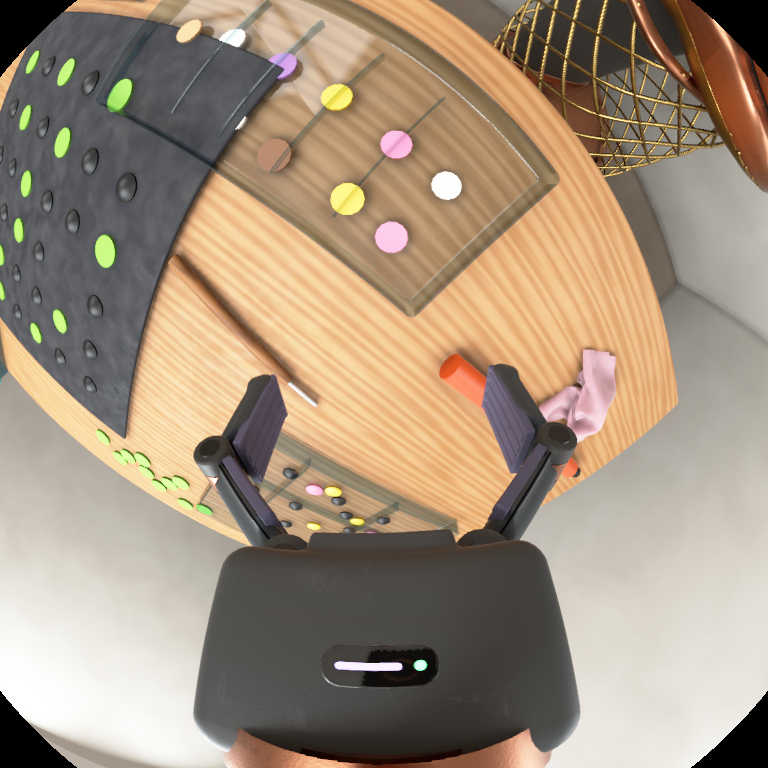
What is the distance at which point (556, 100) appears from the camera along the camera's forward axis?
492 mm

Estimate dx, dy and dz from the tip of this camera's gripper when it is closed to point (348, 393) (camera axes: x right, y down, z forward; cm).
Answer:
(-5.7, 1.3, 34.3)

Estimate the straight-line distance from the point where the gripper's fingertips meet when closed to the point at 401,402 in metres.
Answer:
0.36

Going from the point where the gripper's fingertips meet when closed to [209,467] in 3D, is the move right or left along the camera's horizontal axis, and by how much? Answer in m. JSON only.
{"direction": "left", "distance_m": 0.059}

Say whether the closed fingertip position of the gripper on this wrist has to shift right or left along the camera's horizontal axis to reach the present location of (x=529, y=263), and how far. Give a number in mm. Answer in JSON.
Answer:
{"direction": "right", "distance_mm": 201}

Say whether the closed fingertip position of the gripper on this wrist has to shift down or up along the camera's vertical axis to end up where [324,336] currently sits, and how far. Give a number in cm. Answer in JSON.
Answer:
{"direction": "up", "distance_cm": 7.1}

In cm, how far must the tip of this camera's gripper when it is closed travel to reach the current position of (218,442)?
7.5

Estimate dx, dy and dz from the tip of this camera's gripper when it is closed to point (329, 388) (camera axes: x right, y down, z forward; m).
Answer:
(-0.088, 0.005, 0.337)

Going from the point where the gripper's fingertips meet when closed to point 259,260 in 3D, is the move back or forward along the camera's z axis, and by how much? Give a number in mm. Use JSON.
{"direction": "forward", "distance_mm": 214}

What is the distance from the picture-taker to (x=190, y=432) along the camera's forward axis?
21.33 inches

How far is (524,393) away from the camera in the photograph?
0.11m

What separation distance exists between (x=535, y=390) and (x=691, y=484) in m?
0.93

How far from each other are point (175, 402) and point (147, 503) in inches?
68.73

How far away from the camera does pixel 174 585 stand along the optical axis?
1.25 meters

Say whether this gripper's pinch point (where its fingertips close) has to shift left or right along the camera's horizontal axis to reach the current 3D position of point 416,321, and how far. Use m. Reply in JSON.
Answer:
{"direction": "right", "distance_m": 0.046}

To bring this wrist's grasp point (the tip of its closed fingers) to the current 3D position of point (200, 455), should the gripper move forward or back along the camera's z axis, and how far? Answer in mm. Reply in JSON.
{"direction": "back", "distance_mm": 48}

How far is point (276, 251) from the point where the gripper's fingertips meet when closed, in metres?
0.31

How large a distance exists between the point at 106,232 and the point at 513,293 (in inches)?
25.23

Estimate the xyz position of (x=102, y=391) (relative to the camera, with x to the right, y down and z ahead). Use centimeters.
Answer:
(-64.1, 1.7, 45.8)

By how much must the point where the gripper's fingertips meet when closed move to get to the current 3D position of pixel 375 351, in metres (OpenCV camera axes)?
(-0.012, -0.051, 0.298)
